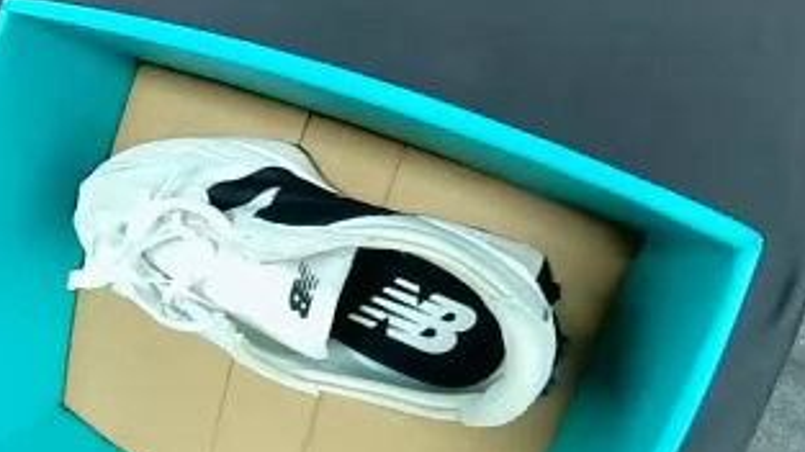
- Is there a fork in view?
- No
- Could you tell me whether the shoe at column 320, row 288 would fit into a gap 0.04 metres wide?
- No
